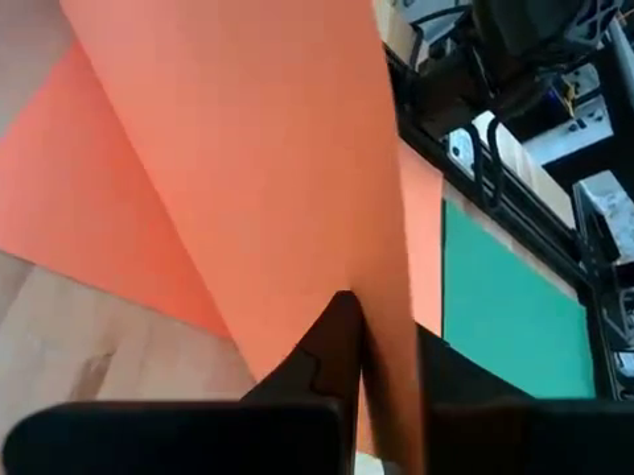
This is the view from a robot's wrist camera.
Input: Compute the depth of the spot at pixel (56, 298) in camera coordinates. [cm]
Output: Around 18 cm.
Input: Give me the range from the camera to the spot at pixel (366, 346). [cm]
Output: Roughly 9 cm.
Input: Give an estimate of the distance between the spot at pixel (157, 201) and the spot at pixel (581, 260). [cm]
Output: Estimated: 57 cm.
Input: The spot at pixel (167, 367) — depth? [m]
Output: 0.20 m, roughly.
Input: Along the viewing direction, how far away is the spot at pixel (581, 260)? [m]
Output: The depth is 0.58 m.
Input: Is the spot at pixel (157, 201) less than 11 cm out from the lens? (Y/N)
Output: N.
